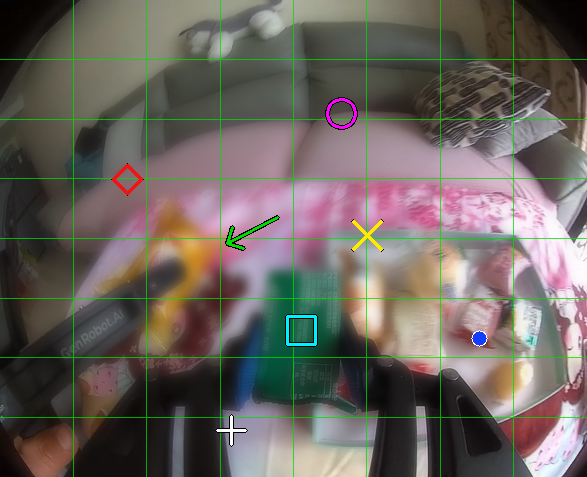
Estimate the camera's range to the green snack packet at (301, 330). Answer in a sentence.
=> The green snack packet at (301, 330) lies at roughly 4 inches from the camera.
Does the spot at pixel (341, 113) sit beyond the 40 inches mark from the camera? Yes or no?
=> No.
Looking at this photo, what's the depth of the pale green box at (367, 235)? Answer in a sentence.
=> The camera's distance to the pale green box at (367, 235) comes out to 11 inches.
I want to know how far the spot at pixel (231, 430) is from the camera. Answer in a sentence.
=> The spot at pixel (231, 430) has a depth from the camera of 7 inches.
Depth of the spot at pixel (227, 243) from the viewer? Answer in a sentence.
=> The range from the camera to the spot at pixel (227, 243) is 13 inches.
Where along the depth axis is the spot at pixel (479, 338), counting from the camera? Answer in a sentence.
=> The estimated depth of the spot at pixel (479, 338) from the camera is 6 inches.
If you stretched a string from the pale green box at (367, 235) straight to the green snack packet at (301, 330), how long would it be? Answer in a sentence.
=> The pale green box at (367, 235) and the green snack packet at (301, 330) sit about 8 inches from each other.
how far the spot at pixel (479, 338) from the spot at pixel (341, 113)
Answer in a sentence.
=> The spot at pixel (479, 338) and the spot at pixel (341, 113) sit about 35 inches from each other.
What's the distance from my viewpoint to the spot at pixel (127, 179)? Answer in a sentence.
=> Along the camera's viewing axis, the spot at pixel (127, 179) is 31 inches out.
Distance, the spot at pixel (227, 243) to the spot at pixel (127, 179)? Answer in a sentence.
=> The distance separating the spot at pixel (227, 243) and the spot at pixel (127, 179) is roughly 35 inches.
